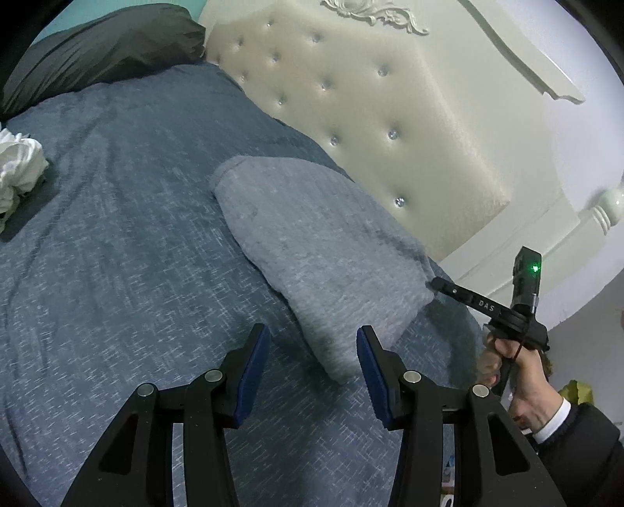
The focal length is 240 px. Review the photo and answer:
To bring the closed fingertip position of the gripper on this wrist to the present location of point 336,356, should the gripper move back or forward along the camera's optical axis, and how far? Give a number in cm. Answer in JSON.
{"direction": "forward", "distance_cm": 8.2}

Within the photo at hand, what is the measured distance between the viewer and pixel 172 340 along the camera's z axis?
0.20 meters

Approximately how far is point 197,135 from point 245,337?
15.51 inches

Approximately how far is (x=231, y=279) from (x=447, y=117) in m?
0.44

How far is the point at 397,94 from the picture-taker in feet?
1.17

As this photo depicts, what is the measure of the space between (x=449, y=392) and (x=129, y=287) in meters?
0.28

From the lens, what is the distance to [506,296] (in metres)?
0.38

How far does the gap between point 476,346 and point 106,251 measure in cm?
60.8

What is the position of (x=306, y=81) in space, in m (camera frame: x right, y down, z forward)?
(-0.010, -0.429, 0.444)

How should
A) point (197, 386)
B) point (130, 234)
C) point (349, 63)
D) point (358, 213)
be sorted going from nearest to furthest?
point (197, 386) < point (130, 234) < point (358, 213) < point (349, 63)

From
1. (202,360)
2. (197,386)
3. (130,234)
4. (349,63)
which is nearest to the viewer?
(197,386)

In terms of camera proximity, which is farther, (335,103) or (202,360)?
(335,103)

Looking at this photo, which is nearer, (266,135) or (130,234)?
(130,234)

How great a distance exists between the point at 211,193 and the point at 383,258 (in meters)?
0.25

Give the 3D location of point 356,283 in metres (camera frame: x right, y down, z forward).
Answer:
(0.046, 0.018, 0.243)

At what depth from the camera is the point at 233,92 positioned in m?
0.52

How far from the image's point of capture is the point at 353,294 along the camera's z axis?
0.23 m

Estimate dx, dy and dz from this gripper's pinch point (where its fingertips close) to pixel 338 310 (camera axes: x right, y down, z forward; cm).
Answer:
(2.5, 0.6, 8.7)

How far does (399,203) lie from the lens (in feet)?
1.50

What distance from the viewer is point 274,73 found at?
1.561ft

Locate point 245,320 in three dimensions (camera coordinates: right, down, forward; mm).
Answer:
(-67, 56, 241)

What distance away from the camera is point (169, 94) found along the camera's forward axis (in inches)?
16.68

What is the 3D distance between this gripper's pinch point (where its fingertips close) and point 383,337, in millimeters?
115

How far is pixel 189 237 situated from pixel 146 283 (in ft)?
0.26

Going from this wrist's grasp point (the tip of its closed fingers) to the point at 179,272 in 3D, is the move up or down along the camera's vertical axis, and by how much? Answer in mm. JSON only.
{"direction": "up", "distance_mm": 28}

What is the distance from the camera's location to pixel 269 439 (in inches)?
7.10
